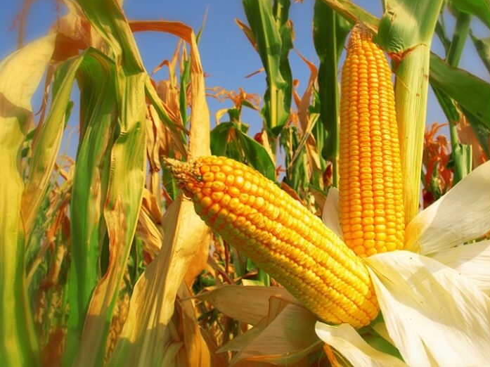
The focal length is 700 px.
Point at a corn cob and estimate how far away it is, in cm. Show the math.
Position in the image: (368, 150)
Edge pixels: (362, 26), (372, 254)
Apparent size = sqrt((372 - 362)**2 + (254 - 26)**2) = 228 px
True size ~ 18.1 cm
Depth = focal length * true size / apparent size = 700 * 18.1 / 228 = 55.6 cm
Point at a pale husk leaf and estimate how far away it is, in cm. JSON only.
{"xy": [473, 205], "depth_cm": 54.0}
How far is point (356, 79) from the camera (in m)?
0.581
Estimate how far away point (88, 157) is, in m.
0.558
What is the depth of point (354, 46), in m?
0.600
